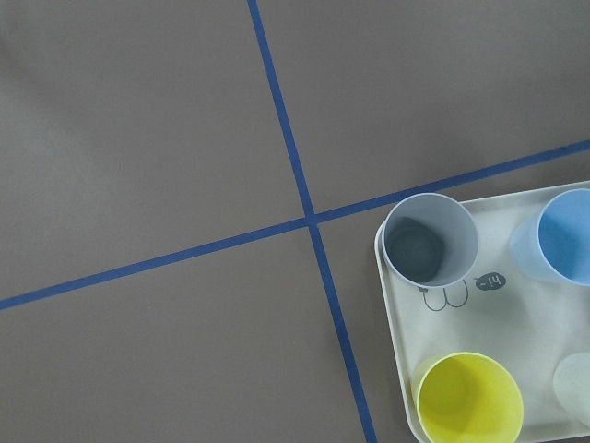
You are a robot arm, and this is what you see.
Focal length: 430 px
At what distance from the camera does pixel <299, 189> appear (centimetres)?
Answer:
Roughly 44.9 cm from the viewpoint.
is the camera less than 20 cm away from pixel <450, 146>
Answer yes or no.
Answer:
No.
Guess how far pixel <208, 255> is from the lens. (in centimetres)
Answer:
It's roughly 44.4 cm from the lens.
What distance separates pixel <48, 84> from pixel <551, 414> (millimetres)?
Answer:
I get 631 mm.
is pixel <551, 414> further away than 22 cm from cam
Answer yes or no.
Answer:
Yes.
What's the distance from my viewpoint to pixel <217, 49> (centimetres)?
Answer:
Pixel <217, 49> sits about 49.2 cm away.
